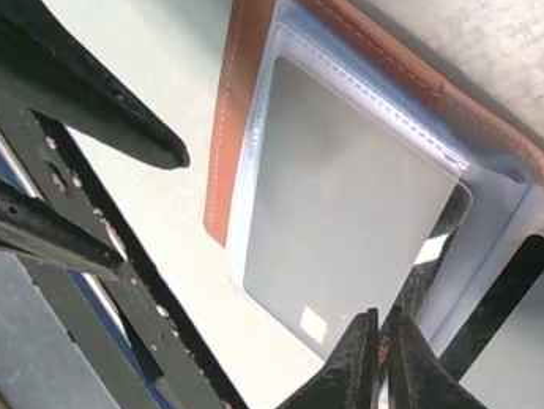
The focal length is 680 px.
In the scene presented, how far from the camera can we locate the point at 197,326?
0.918ft

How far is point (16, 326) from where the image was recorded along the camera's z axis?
467 millimetres

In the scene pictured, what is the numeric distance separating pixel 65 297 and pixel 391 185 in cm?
25.4

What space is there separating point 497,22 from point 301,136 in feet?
0.183

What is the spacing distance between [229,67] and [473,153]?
0.077m

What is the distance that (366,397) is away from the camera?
9.5 centimetres

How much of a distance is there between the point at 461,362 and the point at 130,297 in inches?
7.45

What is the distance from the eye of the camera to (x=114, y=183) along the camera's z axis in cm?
27.4

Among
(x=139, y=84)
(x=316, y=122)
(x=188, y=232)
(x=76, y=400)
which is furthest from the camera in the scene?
(x=76, y=400)

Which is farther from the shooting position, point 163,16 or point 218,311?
point 218,311

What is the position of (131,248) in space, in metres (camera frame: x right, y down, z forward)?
(-0.056, 0.019, 0.291)

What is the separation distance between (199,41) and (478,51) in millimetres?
88

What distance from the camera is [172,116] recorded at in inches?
8.66

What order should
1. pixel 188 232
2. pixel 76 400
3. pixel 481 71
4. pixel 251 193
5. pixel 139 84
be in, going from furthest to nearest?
pixel 76 400 → pixel 188 232 → pixel 139 84 → pixel 251 193 → pixel 481 71

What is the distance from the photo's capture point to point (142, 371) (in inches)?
13.16

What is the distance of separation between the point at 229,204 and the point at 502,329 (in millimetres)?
101

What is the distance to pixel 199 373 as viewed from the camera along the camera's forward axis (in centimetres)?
29.9

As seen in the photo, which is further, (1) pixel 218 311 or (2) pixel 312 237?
(1) pixel 218 311

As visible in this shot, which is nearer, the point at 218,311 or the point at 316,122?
the point at 316,122

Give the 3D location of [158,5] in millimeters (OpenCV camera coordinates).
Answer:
(-30, -54, 199)

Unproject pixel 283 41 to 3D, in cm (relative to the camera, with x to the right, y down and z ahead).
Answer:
(0.3, -3.6, 15.4)

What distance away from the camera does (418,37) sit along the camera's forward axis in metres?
0.137

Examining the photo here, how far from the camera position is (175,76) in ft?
0.686
